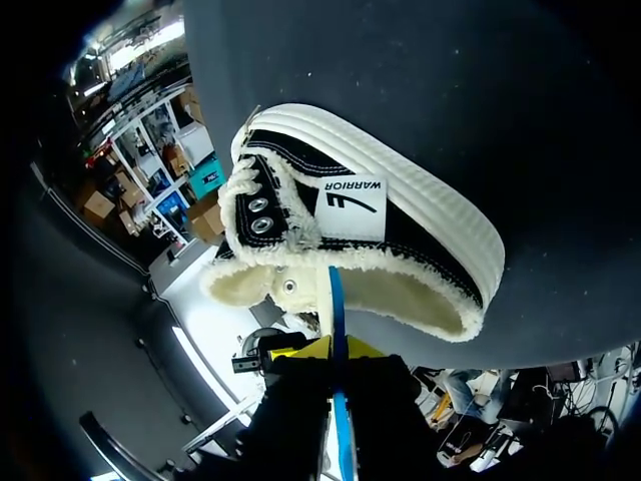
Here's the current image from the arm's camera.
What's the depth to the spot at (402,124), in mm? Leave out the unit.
97
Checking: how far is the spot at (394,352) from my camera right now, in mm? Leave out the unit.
401
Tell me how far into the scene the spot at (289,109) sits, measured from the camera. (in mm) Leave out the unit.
129
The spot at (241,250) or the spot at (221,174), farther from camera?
spot at (221,174)
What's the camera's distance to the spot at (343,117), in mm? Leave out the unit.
123
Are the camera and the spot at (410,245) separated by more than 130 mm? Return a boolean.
false
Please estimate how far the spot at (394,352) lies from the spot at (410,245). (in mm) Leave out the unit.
383
